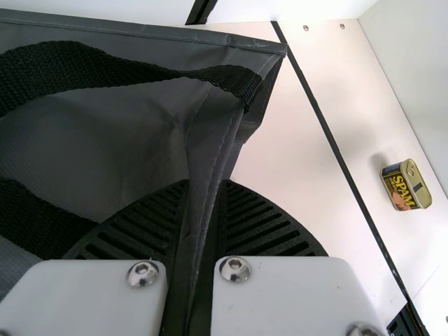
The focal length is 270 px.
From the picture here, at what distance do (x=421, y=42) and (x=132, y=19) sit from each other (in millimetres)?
628

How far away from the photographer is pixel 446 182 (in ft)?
2.175

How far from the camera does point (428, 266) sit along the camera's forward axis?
56.1 centimetres

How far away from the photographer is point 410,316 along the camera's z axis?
1.622 feet

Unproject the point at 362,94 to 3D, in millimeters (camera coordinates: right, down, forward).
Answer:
(321, -162, 629)

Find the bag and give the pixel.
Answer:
(119, 133)

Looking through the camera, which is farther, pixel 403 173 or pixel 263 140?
pixel 403 173

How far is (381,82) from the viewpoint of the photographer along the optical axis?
2.240 ft

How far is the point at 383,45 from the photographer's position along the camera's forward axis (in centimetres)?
68.6

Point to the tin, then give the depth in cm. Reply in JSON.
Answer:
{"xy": [406, 185], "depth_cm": 53.3}

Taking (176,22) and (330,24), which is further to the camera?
(330,24)

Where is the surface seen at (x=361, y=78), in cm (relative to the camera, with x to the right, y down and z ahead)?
(32.8, -20.3, 64.6)

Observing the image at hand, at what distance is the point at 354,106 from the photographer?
1.976ft

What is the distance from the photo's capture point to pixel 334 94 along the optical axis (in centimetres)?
58.1

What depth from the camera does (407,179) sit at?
53.1 centimetres

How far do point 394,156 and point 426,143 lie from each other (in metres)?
0.127

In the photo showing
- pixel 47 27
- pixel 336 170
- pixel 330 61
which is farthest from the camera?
pixel 330 61

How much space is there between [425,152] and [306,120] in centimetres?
38.6

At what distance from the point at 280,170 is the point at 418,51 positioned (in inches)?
18.88
